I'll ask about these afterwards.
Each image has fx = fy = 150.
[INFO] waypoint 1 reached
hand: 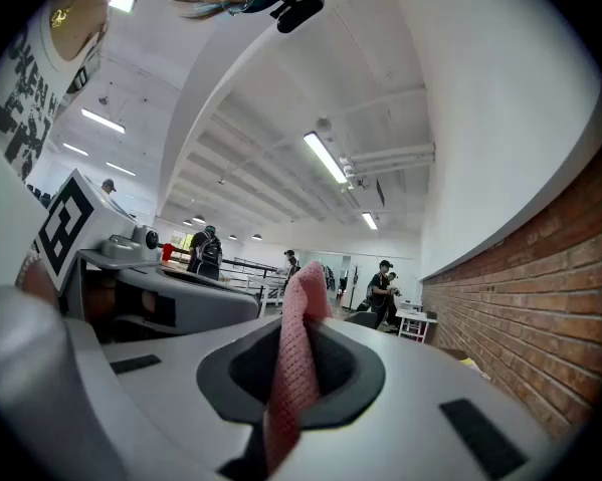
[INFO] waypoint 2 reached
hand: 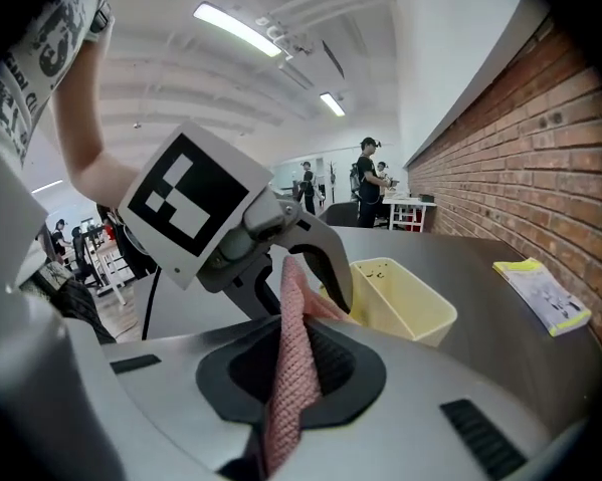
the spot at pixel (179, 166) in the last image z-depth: 0.08 m
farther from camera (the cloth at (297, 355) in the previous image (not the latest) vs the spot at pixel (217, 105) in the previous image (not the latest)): The spot at pixel (217, 105) in the previous image (not the latest)
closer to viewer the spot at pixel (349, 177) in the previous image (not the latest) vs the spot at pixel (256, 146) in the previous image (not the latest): The spot at pixel (349, 177) in the previous image (not the latest)
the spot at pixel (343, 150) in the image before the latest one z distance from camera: 2.39 m
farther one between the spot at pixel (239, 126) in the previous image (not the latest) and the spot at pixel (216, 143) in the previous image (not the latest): The spot at pixel (216, 143) in the previous image (not the latest)
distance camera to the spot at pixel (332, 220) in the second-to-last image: 6.12 m
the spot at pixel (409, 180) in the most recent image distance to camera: 3.28 m
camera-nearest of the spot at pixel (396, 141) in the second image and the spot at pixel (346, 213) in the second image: The spot at pixel (346, 213) in the second image
